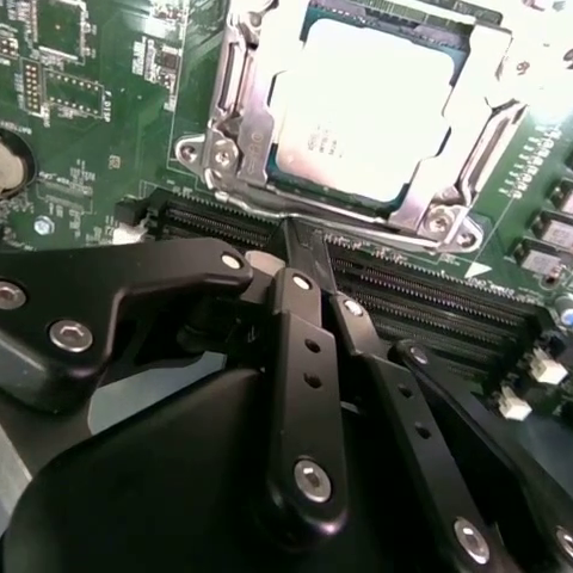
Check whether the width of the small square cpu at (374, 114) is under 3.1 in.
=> yes
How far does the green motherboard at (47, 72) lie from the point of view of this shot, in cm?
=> 15.0 cm
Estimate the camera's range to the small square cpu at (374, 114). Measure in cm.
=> 13.0 cm
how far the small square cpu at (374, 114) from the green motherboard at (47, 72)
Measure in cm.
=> 10.4 cm
